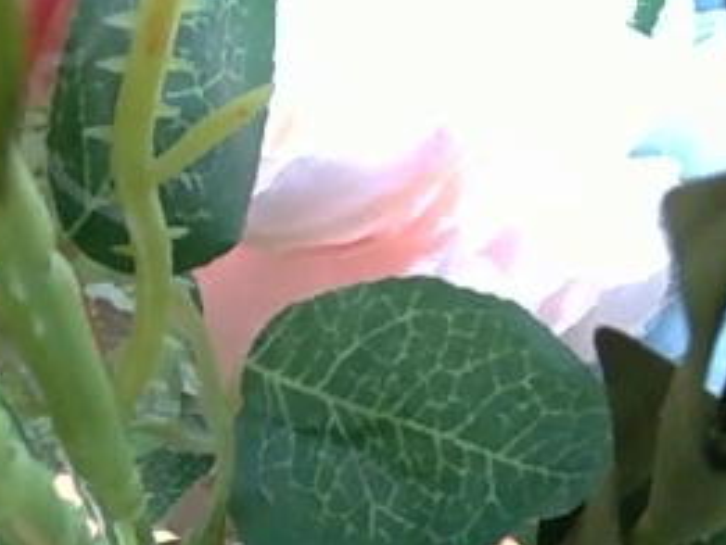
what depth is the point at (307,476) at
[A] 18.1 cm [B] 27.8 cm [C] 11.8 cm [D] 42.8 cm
[C] 11.8 cm
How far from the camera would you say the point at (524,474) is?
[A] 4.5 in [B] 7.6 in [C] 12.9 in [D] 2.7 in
[A] 4.5 in
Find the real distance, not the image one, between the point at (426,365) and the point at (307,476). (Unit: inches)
0.6 in
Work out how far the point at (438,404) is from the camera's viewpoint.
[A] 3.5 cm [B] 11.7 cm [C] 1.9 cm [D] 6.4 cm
[B] 11.7 cm
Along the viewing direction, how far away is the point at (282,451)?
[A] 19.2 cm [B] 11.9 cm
[B] 11.9 cm
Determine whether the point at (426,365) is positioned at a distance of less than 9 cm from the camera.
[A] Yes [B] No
[B] No
